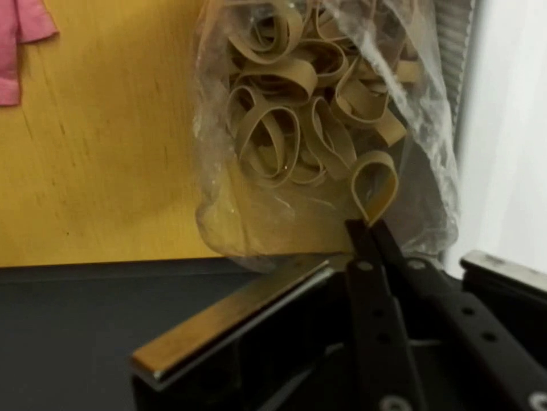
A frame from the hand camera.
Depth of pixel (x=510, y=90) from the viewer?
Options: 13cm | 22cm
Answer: 22cm
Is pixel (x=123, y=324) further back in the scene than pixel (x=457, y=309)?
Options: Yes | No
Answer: Yes
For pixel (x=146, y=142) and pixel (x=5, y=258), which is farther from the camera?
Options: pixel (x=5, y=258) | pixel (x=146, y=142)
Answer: pixel (x=5, y=258)
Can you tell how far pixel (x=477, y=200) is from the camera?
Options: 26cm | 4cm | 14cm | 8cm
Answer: 26cm
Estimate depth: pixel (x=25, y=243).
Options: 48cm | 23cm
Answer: 48cm
